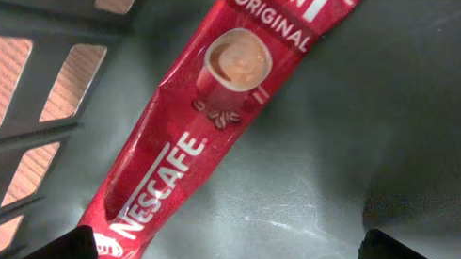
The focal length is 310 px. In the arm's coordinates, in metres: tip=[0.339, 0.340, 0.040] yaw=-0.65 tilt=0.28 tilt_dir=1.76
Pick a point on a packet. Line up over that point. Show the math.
Packet: at (280, 5)
Going straight down, the gripper lands at: (235, 221)
Error right in the picture ≈ 0.012 m
Error up in the picture ≈ 0.070 m
Picture right, in the arm's axes = (cos(yaw), sin(yaw)) = (cos(-0.65), sin(-0.65)) = (0.796, -0.605)
Picture up, in the arm's axes = (-sin(yaw), cos(yaw)) = (0.605, 0.796)
Move = error right × picture right + error up × picture up = 0.012 × (0.796, -0.605) + 0.070 × (0.605, 0.796) = (0.052, 0.048) m
Goal = tip + move = (0.339, 0.340) + (0.052, 0.048) = (0.391, 0.388) m
Distance to move = √(0.052² + 0.048²) = 0.071 m
Already lined up (within 0.02 m)? 0.071 ≥ 0.02, so no
